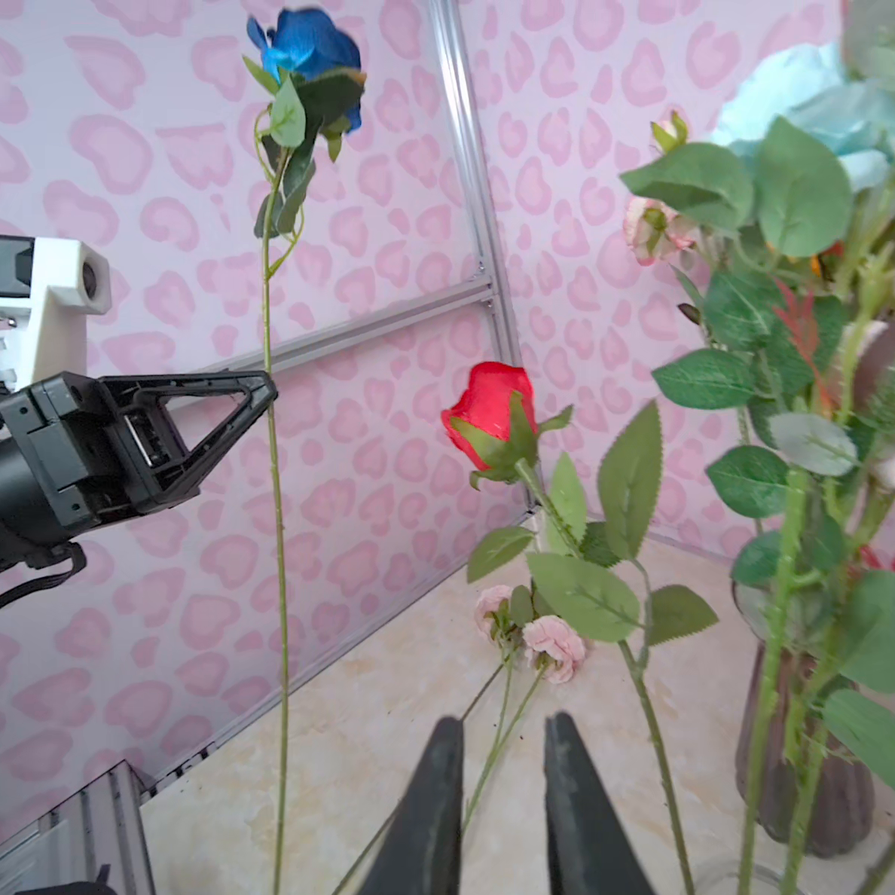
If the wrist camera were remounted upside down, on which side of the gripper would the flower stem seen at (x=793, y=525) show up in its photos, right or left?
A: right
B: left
B: left
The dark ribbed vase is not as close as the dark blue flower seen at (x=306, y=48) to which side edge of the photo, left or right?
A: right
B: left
B: left
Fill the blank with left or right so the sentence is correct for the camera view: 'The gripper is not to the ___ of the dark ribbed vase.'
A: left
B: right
B: right
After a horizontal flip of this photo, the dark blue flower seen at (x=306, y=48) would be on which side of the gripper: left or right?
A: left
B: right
B: right
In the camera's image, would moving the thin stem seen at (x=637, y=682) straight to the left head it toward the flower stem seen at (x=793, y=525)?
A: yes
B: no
B: no
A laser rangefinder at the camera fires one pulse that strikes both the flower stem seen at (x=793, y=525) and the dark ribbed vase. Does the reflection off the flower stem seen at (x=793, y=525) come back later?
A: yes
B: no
B: no
